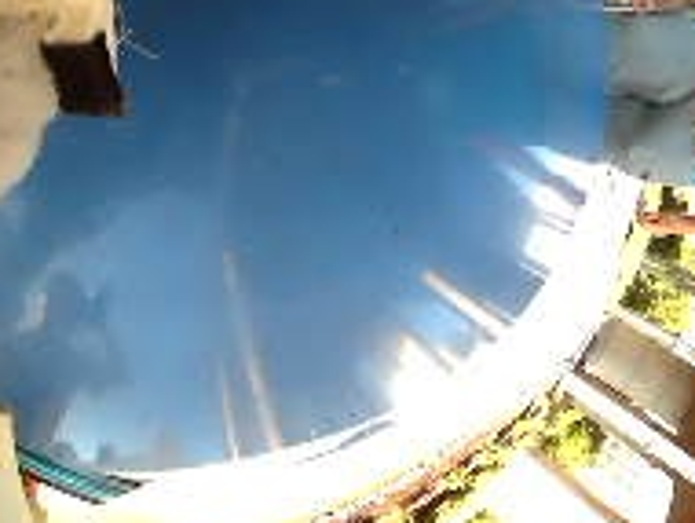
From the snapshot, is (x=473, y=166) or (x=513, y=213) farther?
(x=513, y=213)

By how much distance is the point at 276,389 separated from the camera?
19.0 cm

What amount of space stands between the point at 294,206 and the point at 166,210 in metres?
0.060

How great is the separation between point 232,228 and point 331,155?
2.36 inches

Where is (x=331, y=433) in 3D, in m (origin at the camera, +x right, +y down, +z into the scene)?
(-0.011, 0.176, 0.264)

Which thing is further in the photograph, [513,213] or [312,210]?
[513,213]

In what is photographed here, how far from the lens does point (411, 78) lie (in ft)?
0.429

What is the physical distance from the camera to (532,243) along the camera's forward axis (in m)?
0.299

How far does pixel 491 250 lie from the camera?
24.9 cm

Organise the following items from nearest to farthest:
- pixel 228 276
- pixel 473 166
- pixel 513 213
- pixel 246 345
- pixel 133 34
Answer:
pixel 133 34 → pixel 228 276 → pixel 246 345 → pixel 473 166 → pixel 513 213

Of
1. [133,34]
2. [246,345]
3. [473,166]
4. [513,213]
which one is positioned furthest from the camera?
[513,213]

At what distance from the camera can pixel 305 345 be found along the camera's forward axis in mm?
181

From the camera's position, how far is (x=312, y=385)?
0.680ft

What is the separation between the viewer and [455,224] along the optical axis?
203 millimetres

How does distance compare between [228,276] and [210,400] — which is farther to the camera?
[210,400]

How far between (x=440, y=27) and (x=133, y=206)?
193 millimetres

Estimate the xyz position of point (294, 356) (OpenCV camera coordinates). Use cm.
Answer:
(-3.4, 6.4, 18.2)

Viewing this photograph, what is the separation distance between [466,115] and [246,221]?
0.156 metres

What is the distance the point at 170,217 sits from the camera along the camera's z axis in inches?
4.12

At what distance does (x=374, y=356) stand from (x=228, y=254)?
0.150 meters

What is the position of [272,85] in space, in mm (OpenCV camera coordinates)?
(-31, -75, 100)

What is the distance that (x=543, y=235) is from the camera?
1.027ft

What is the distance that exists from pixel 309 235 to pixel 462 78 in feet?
0.464
